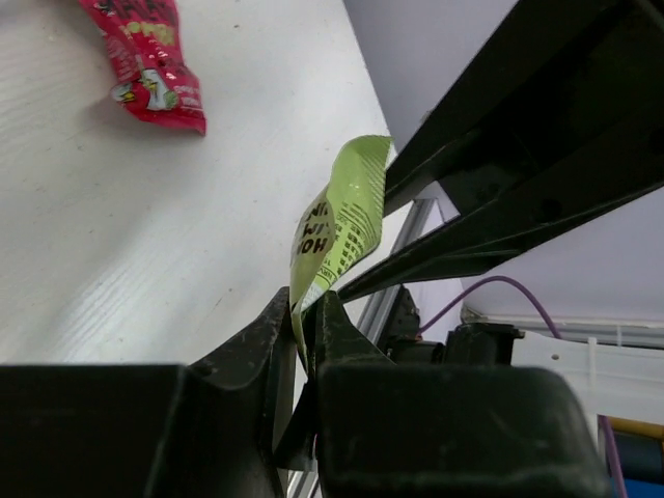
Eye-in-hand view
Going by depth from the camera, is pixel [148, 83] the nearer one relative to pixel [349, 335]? no
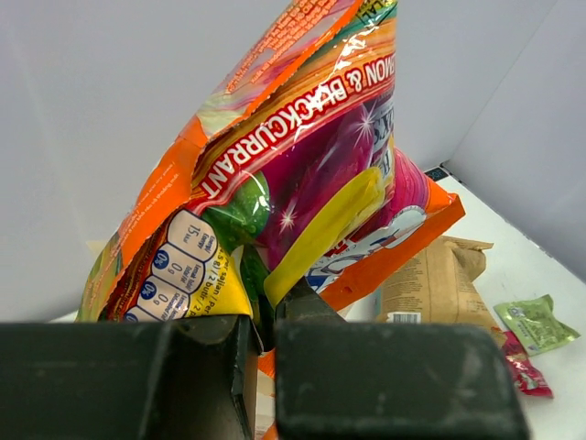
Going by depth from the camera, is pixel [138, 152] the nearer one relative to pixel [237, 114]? no
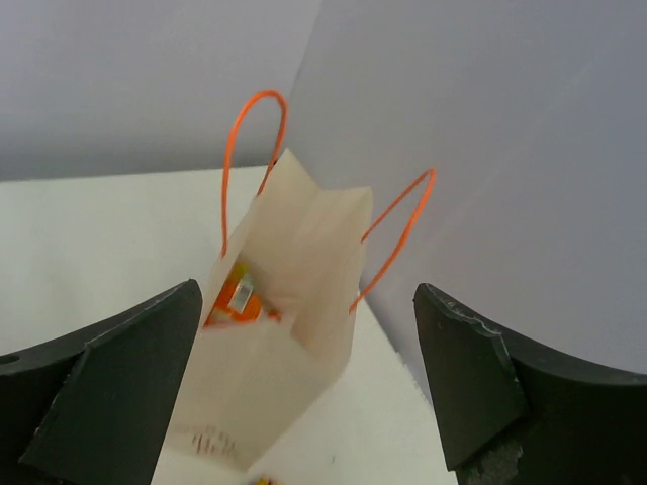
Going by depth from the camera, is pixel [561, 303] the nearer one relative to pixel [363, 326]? yes
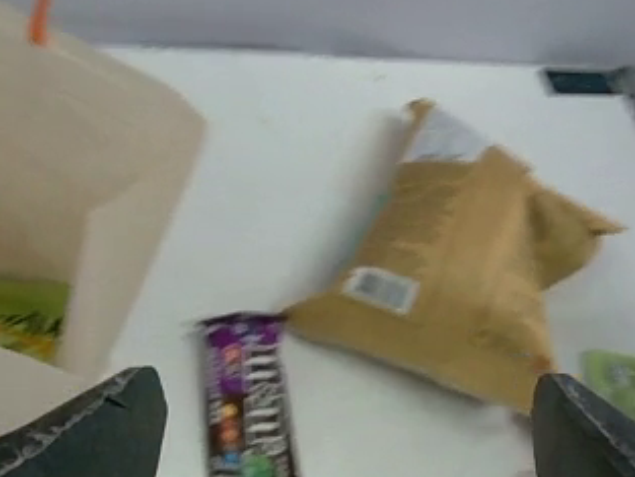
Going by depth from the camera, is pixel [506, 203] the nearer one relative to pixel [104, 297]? no
